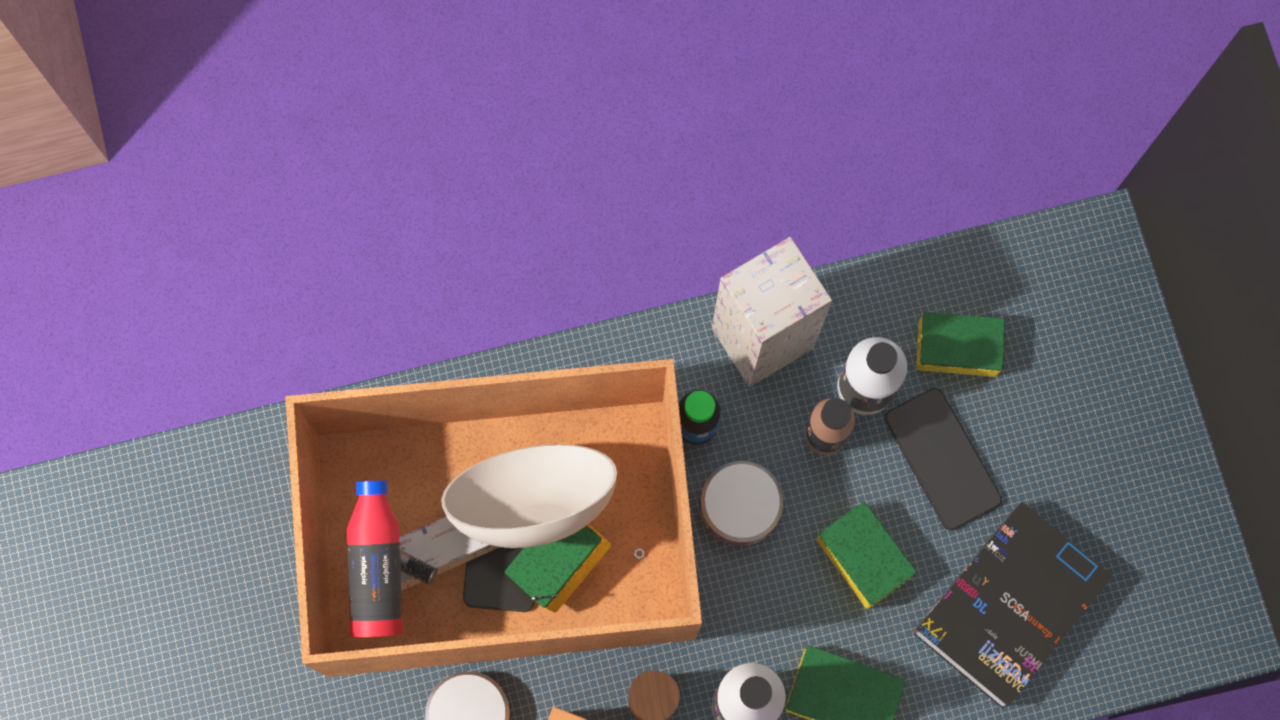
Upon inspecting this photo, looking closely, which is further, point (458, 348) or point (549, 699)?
point (458, 348)

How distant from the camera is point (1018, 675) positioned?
2075 millimetres

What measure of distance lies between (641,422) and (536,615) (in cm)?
23.1

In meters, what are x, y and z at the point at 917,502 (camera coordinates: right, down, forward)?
(0.291, 0.150, 2.148)

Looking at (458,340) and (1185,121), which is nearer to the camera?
(1185,121)

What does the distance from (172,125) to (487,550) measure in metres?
1.242

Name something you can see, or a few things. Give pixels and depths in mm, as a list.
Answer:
- sponge (865, 555): 2096 mm

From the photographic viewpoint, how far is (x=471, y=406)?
2092mm

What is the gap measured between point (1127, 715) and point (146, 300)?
5.047 feet

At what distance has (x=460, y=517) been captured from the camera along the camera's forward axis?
2.036m

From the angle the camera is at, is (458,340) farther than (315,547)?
Yes

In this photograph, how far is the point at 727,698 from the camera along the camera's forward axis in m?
1.945

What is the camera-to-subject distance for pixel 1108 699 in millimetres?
2104

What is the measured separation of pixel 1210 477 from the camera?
2.157 metres

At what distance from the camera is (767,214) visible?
120.15 inches

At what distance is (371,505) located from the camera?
1.994 metres

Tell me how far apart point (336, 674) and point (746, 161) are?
4.121 feet

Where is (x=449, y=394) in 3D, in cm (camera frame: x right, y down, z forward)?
(-18.9, 3.4, 202.7)
